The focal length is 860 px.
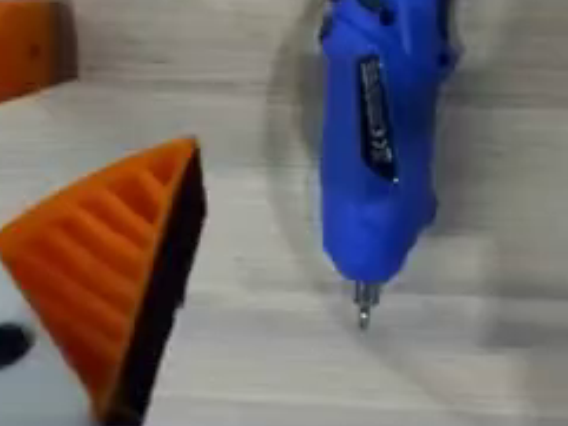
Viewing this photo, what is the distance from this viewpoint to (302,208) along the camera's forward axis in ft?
1.29

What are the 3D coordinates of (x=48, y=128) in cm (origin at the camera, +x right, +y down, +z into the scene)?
(-10.4, -3.9, 40.0)

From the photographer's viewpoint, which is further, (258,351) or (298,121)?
(258,351)

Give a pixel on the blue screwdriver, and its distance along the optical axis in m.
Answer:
(385,60), 0.328 m

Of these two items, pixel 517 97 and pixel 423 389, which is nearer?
pixel 517 97

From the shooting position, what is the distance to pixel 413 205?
13.59 inches

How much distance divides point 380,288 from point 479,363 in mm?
68

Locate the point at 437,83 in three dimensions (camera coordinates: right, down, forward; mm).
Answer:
(62, -52, 340)

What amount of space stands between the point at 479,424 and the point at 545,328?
0.187 ft

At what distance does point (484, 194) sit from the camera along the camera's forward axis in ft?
1.24

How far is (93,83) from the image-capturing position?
39.1 centimetres

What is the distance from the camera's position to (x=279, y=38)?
0.37m

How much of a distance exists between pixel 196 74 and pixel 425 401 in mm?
185

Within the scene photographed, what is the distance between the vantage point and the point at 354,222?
1.137 ft

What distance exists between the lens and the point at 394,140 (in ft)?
1.10

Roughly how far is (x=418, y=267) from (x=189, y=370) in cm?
11.9

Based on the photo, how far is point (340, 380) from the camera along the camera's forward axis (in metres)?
0.41
